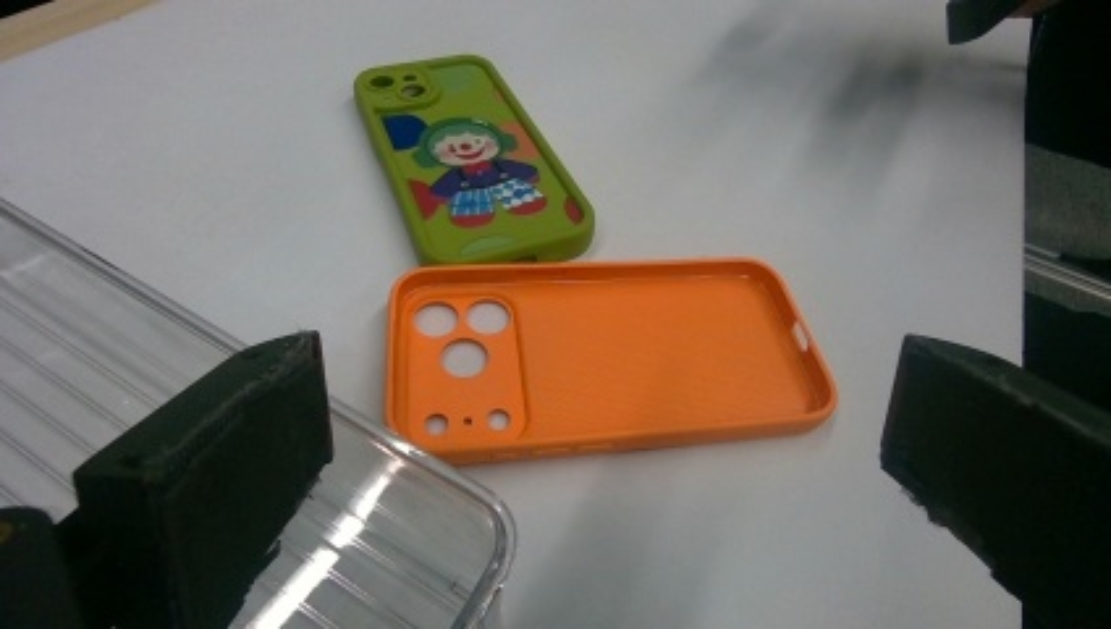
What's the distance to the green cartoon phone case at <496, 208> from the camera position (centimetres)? 24.4 centimetres
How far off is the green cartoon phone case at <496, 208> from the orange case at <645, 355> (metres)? 0.090 metres
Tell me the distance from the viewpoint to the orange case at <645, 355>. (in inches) 8.4 inches
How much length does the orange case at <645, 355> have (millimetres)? 159 millimetres
